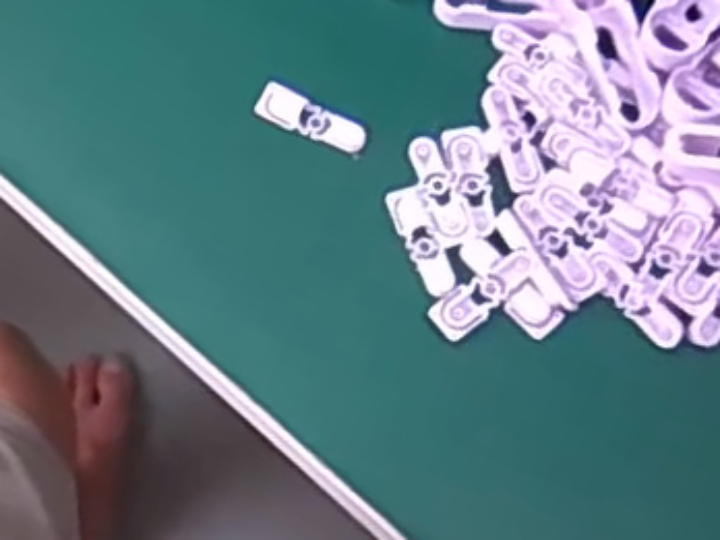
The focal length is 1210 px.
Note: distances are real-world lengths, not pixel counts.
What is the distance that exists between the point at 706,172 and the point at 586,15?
5.8 cm

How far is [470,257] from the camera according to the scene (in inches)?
14.00

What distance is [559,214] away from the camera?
0.363 metres

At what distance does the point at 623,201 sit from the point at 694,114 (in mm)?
32

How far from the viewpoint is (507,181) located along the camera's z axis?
14.32 inches

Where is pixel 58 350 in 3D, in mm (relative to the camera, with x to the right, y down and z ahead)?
(-272, 74, 1077)

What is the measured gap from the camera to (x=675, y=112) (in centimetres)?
36.6

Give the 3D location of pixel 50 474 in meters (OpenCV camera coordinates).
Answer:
(-0.145, 0.097, 0.562)

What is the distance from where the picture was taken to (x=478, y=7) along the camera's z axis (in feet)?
1.244

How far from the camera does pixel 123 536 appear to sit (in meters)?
1.003

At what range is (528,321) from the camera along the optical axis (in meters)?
0.353

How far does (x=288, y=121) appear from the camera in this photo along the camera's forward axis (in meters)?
0.366

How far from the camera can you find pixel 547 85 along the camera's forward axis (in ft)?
1.220

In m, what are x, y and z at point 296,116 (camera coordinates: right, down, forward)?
(-0.019, -0.046, 0.366)

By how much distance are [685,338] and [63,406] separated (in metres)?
0.359
